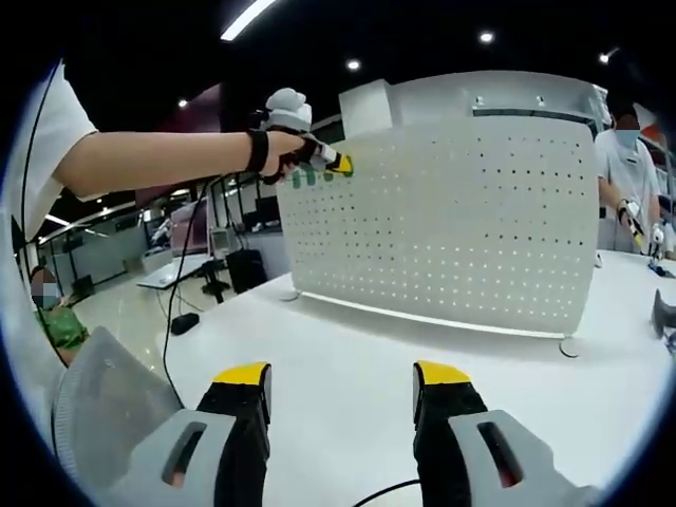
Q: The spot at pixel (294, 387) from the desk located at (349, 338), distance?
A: 5.8 inches.
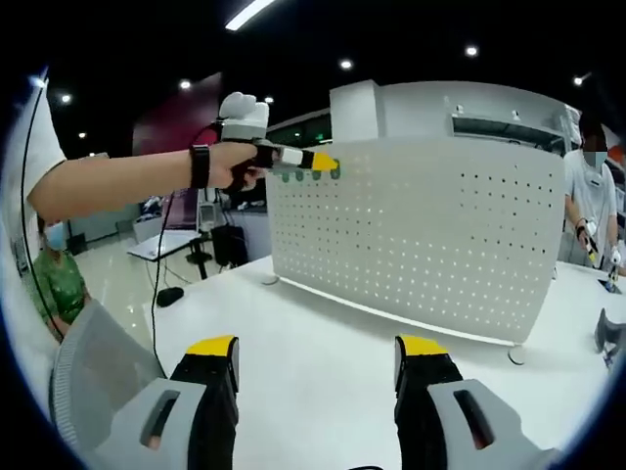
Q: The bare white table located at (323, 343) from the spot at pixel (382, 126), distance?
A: 113.1 inches.
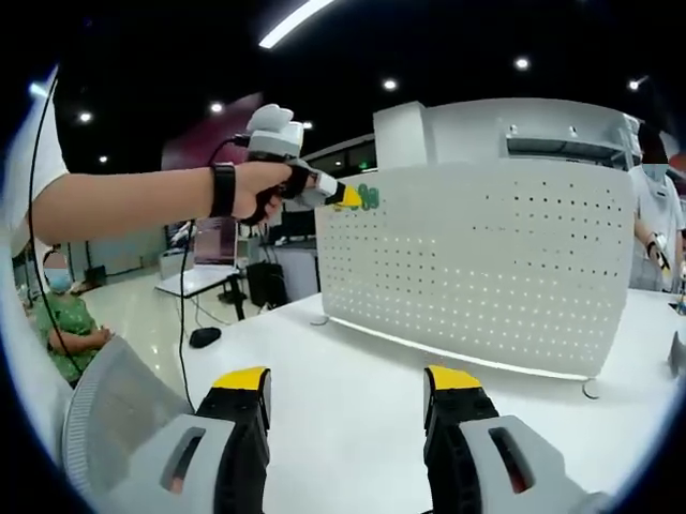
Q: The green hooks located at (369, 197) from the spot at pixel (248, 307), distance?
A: 110.9 inches.
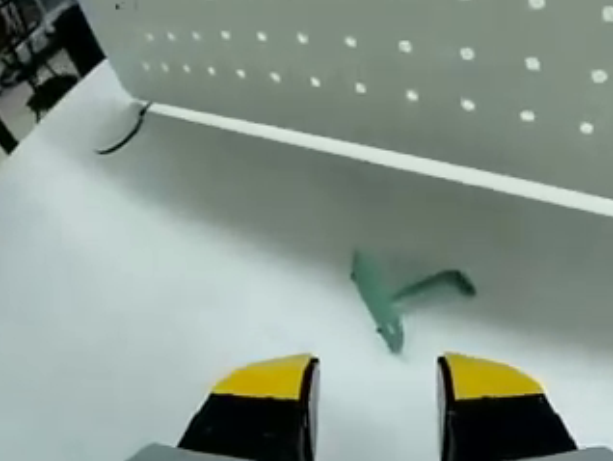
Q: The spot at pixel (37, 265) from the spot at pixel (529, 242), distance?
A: 12.4 inches.
